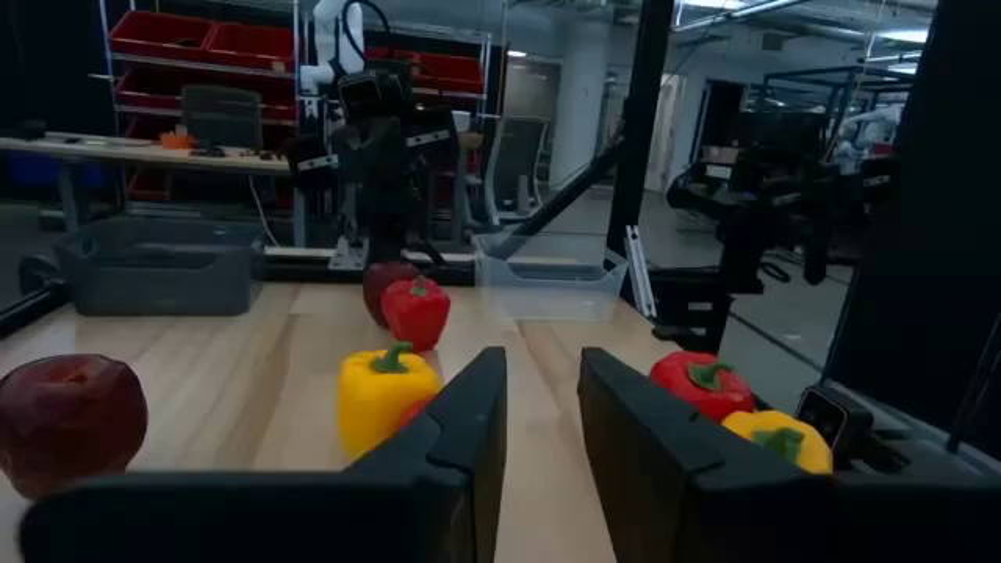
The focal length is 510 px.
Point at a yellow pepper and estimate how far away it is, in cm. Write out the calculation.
Location: (391, 380)
Opposite edges: (338, 424), (415, 355)
Apparent size = sqrt((415 - 338)^2 + (424 - 355)^2) = 103 px
Actual size ≈ 7.0 cm
Distance from the camera = focal length * actual size / apparent size = 510 * 7.0 / 103 = 34.7 cm
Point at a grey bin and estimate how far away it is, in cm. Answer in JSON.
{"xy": [165, 272], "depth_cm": 54.3}
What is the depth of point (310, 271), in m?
0.72
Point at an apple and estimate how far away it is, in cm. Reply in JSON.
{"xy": [71, 396], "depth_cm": 28.2}
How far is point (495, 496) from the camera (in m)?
0.08
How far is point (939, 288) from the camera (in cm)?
208.2
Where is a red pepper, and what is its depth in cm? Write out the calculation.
Location: (415, 299)
Opposite edges: (391, 286), (440, 335)
Apparent size = sqrt((440 - 391)^2 + (335 - 286)^2) = 69 px
Actual size ≈ 7.4 cm
Distance from the camera = focal length * actual size / apparent size = 510 * 7.4 / 69 = 54.7 cm
